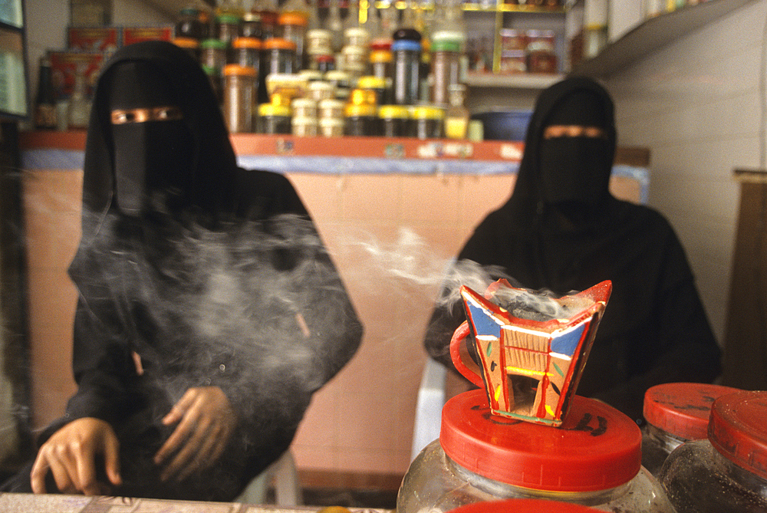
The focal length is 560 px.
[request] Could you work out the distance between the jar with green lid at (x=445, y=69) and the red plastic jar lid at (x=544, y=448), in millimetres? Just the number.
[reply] 1342
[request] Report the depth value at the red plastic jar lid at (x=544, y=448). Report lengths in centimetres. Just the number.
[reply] 37.7
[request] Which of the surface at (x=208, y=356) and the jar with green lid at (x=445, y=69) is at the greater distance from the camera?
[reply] jar with green lid at (x=445, y=69)
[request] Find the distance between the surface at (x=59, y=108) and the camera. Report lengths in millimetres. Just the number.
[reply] 1077
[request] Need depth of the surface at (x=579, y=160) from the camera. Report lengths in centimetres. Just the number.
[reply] 100.4
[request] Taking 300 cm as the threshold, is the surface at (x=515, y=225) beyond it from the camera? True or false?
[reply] false
